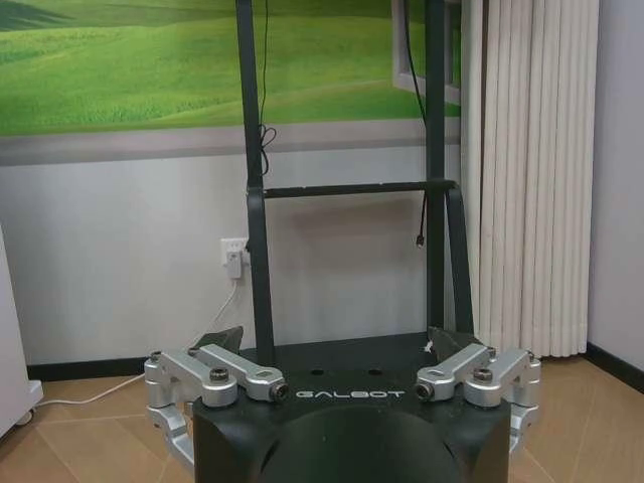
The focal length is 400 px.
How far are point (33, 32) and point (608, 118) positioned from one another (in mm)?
1589

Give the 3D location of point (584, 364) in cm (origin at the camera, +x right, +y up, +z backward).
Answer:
(82.9, -36.9, -122.6)

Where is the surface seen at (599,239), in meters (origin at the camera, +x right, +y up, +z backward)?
(0.827, 0.020, -1.156)

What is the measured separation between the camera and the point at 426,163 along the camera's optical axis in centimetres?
114.3

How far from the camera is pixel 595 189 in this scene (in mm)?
1151

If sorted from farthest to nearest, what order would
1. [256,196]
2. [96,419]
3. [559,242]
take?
[559,242] → [96,419] → [256,196]

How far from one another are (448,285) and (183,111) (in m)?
0.950

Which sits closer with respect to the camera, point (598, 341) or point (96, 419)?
point (96, 419)

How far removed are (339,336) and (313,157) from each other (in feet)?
1.905

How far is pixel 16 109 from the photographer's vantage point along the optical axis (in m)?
1.092

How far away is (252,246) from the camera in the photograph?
3.111 feet

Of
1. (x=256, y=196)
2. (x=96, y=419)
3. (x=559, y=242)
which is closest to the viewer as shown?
(x=256, y=196)

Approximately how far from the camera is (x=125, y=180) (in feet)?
3.784

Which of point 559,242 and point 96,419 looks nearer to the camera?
point 96,419

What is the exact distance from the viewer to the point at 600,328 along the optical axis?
1.198 m

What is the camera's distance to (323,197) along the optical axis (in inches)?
47.73

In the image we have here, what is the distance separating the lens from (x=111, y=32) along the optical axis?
1.078m

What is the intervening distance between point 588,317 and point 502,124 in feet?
2.206

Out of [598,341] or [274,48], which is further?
[598,341]

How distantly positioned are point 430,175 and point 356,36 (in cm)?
45.6

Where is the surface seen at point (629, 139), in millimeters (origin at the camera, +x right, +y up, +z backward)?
(819, 283, -1035)

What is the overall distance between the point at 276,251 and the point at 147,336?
0.494 m

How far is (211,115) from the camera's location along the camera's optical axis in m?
1.142
